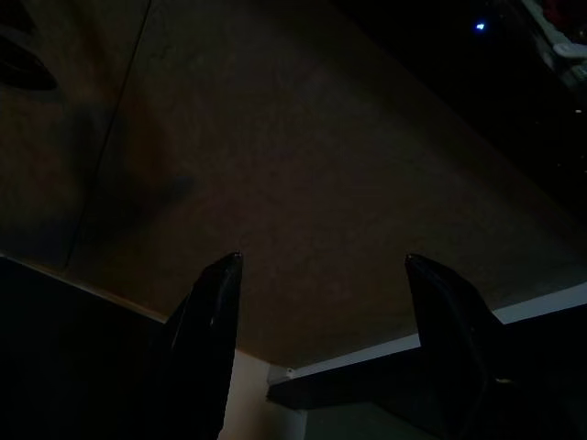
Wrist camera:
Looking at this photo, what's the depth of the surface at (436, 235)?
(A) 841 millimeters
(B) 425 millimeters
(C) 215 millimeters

B

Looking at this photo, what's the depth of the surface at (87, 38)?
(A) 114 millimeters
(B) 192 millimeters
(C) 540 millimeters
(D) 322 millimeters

D

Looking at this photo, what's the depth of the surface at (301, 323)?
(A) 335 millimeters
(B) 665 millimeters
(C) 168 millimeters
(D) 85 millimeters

B

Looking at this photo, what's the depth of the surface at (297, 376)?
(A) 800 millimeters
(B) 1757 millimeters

A

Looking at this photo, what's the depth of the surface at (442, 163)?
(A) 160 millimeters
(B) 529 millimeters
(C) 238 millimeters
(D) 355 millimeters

D

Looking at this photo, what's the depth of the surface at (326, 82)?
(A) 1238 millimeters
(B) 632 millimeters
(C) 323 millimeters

C

